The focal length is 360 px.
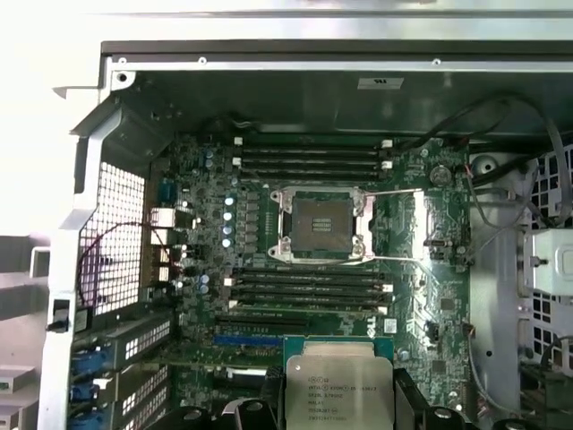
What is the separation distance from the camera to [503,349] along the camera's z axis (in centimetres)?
34.1

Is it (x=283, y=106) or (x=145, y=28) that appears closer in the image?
(x=145, y=28)

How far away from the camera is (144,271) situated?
32.4 centimetres

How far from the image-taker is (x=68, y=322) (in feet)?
0.667

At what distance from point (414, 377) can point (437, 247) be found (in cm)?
12.5

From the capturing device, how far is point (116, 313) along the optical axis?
0.278m

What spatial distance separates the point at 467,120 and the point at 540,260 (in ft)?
0.414

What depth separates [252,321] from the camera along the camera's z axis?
0.342m

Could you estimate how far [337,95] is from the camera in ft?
0.851

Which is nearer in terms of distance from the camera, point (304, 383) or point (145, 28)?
point (304, 383)

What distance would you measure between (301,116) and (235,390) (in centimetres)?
26.4

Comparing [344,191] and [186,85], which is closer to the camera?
[186,85]

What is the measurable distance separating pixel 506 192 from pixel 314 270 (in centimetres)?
21.0

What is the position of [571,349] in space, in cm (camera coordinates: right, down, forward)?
(23.4, 10.7, 28.7)

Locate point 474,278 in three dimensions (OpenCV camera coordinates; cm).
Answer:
(18.8, 5.9, 34.9)

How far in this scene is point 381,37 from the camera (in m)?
0.204

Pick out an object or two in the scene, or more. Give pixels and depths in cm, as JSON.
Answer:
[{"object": "flat square chip", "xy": [339, 391], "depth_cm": 13.3}, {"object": "motherboard", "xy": [430, 270], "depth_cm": 33.9}]

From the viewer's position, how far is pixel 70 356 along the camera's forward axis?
20.2 centimetres
